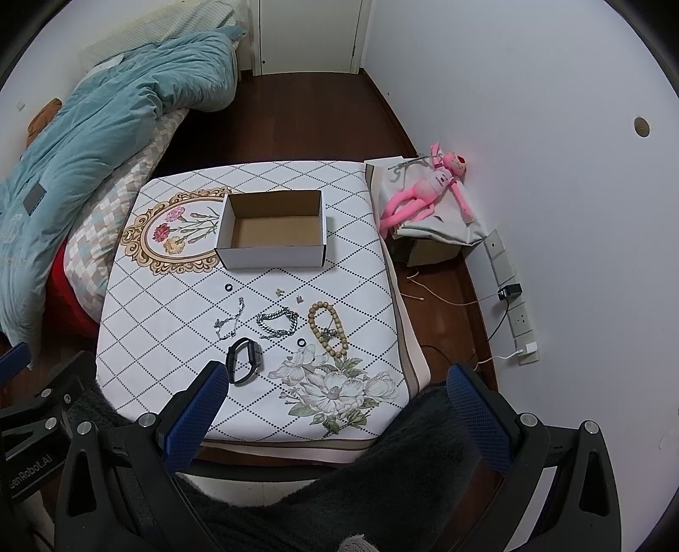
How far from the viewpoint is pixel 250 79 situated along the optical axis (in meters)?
1.603

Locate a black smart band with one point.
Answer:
[244,361]

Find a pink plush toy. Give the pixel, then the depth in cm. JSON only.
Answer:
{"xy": [425, 191], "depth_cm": 86.5}

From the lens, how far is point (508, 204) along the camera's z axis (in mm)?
649

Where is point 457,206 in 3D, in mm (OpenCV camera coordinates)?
(439, -303, 858)

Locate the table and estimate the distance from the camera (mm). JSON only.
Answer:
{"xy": [170, 306], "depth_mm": 397}

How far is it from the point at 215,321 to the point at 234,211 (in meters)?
0.212

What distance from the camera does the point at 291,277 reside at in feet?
1.457

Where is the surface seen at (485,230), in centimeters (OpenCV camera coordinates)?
(51.0, -20.1, 78.4)

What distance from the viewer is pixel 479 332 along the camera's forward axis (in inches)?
33.79

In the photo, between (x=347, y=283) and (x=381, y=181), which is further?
(x=381, y=181)

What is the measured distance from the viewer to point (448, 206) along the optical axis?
2.876ft

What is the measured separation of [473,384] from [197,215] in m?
0.555

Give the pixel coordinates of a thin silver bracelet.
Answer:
(229, 321)

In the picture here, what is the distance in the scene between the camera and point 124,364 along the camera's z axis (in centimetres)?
34.0

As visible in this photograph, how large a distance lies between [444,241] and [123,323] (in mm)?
903

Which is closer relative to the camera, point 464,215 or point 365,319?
point 365,319

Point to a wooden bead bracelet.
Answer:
[329,329]

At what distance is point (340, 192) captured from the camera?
20.97 inches

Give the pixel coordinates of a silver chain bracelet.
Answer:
(278,324)

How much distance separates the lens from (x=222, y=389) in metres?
0.099

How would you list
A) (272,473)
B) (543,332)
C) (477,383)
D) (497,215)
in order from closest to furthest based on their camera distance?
(477,383)
(272,473)
(543,332)
(497,215)

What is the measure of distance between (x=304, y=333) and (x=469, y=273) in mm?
763
